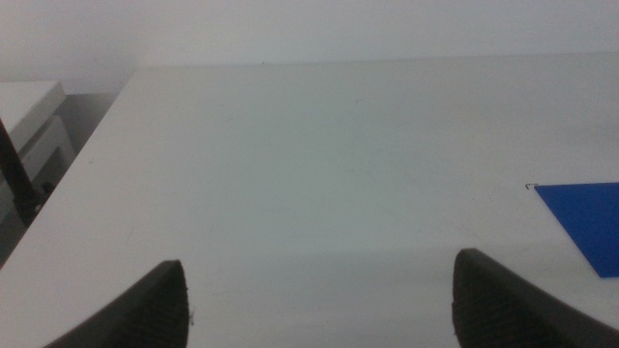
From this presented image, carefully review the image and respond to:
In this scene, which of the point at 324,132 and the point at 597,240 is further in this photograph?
the point at 324,132

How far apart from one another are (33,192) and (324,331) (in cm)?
33.2

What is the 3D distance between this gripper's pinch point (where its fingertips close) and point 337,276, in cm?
17.8

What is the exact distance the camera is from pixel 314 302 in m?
0.276

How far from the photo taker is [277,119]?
48.2 cm

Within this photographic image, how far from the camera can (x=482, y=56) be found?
24.39 inches

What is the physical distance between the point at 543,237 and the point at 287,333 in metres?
0.198

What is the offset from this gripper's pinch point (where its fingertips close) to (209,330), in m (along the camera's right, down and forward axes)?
(-0.066, 0.063, 0.142)

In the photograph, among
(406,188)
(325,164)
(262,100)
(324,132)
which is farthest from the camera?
(262,100)

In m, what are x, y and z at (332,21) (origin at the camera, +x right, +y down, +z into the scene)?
(0.024, -0.207, 0.586)

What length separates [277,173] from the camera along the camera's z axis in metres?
0.396

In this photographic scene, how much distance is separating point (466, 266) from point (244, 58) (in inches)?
21.84

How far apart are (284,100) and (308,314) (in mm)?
313

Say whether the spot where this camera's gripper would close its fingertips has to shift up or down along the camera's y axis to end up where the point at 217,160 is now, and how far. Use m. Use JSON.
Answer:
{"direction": "up", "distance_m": 0.043}

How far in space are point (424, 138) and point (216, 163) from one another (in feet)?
0.677

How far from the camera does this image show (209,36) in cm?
59.4

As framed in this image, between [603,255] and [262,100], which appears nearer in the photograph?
[603,255]

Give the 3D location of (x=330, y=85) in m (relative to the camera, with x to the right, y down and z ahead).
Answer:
(0.020, -0.116, 0.558)

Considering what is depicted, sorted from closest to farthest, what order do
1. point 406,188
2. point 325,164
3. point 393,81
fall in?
point 406,188 < point 325,164 < point 393,81

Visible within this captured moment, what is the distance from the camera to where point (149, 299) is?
0.306 feet

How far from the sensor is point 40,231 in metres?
0.339

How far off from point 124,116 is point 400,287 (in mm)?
374

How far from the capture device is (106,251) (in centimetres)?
31.8

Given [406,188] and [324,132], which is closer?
[406,188]

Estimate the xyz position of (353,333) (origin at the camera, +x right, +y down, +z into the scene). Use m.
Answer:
(0.023, 0.092, 0.257)

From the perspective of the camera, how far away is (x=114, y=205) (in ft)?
1.194

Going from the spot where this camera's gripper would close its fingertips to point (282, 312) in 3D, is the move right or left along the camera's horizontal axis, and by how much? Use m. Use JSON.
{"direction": "left", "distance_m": 0.023}
